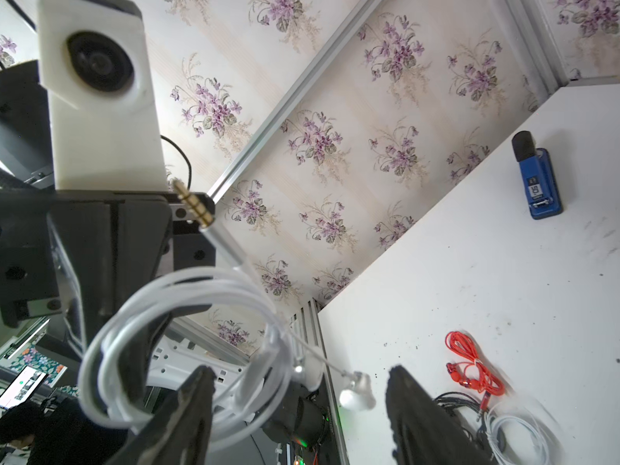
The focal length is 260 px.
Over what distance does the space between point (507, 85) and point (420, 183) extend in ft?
0.837

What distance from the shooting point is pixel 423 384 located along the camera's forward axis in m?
0.401

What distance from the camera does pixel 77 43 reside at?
0.306ft

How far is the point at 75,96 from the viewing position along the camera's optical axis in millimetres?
97

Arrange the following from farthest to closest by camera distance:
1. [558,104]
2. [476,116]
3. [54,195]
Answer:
[476,116]
[558,104]
[54,195]

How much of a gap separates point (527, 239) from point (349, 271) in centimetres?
39.8

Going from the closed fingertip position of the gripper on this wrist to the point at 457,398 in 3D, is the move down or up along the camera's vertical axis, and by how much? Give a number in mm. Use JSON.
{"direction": "down", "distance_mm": 154}

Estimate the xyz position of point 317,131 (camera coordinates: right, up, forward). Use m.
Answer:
(0.015, 0.211, 0.588)

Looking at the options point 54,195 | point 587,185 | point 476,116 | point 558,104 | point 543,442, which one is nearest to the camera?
point 54,195

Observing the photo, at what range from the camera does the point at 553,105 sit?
1.786 ft

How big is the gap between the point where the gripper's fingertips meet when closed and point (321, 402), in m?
0.481

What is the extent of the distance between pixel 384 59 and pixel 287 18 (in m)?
0.210

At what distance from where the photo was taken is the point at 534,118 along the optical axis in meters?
0.559

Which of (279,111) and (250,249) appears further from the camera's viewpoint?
(250,249)

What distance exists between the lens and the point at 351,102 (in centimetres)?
57.3

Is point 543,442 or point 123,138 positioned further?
point 543,442

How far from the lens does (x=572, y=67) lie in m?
0.547

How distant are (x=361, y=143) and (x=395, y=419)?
58.4 cm

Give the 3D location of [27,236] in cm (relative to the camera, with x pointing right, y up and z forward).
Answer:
(-12.5, -0.2, 10.8)

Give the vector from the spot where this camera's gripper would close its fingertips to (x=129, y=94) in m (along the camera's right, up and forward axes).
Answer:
(-0.073, 0.105, 0.012)

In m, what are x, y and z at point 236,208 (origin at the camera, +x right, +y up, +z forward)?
(-0.181, 0.056, 0.633)

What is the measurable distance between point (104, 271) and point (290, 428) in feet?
1.430

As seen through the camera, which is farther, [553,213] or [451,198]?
[451,198]

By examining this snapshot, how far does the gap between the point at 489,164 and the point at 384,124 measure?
0.753ft

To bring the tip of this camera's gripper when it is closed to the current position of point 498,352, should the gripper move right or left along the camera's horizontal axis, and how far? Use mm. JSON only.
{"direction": "right", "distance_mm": 252}

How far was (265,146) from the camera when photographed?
23.03 inches

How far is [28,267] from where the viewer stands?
11.1 centimetres
